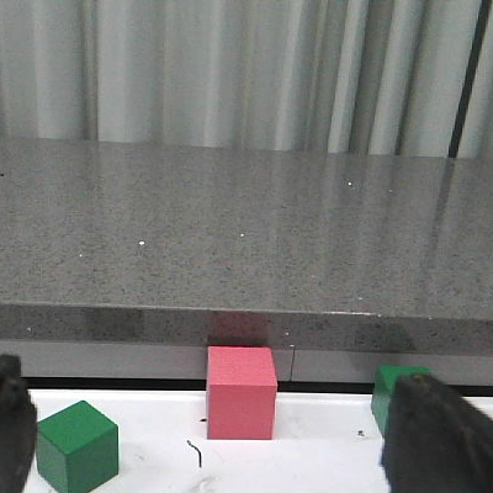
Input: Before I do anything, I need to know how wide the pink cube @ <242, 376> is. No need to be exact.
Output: 6 centimetres
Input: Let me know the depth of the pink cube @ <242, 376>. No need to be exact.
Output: 53 centimetres
